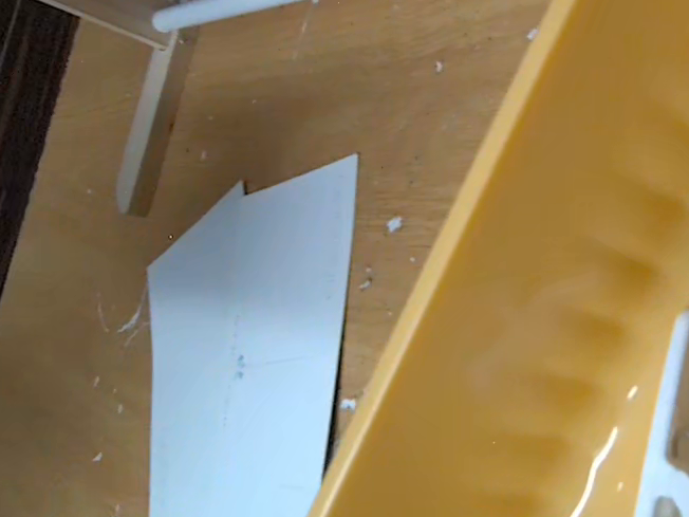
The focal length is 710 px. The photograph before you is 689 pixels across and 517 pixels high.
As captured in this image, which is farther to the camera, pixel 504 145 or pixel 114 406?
pixel 114 406

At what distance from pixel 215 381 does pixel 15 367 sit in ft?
1.11

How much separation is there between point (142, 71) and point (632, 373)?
46.7cm

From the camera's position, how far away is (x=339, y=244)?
0.948 feet

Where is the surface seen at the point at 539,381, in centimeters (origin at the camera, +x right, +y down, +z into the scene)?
(4.4, 2.5, 15.3)

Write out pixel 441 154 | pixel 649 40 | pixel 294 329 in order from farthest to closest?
pixel 294 329, pixel 441 154, pixel 649 40

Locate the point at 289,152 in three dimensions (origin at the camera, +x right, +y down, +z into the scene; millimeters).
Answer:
(-22, -47, 340)

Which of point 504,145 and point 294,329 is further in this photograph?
point 294,329

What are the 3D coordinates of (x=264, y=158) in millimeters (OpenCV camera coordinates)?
(-34, -46, 359)

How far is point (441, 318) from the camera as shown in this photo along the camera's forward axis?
0.453ft

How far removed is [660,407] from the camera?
14.7cm

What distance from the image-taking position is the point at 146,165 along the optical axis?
47.1cm

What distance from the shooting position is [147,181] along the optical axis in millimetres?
471

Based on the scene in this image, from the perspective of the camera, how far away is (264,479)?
0.30 metres

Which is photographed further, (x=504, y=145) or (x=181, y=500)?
(x=181, y=500)

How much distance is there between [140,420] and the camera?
40.9cm

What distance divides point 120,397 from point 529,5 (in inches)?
12.38

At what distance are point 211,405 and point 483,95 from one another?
0.620 ft

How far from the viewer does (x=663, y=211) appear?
0.476ft

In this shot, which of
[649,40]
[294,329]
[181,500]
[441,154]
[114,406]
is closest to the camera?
[649,40]

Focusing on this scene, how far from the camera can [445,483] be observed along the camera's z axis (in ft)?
0.51

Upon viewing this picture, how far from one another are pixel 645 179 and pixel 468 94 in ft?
0.36
